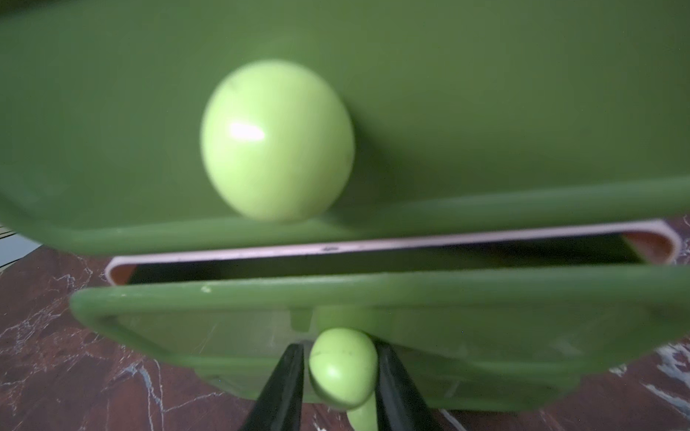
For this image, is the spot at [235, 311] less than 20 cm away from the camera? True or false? True.
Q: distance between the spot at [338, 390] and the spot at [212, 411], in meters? Roughly 0.169 m.
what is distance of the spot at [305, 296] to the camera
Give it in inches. Roughly 2.9 in.
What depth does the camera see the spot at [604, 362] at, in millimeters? Roughly 89 mm.
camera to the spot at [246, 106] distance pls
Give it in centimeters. Roughly 4.0 cm.
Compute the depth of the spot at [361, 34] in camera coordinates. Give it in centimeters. Roughly 4.2 cm.
